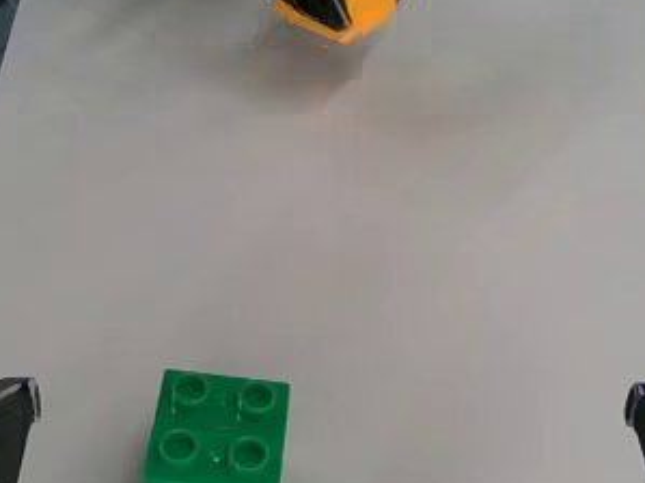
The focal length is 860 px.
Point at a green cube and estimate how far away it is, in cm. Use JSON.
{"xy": [214, 462], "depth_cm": 18.5}
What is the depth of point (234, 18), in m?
0.354
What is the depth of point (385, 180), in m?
0.299
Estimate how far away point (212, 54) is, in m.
0.338
